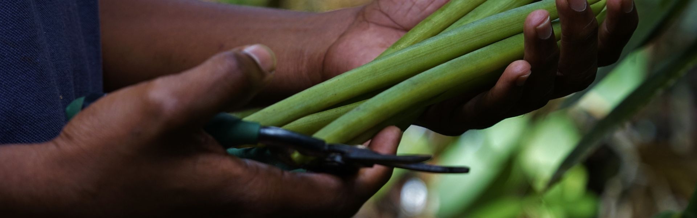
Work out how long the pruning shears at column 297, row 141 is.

roughly 0.194m

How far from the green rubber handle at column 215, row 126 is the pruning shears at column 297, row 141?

roughly 0.045m

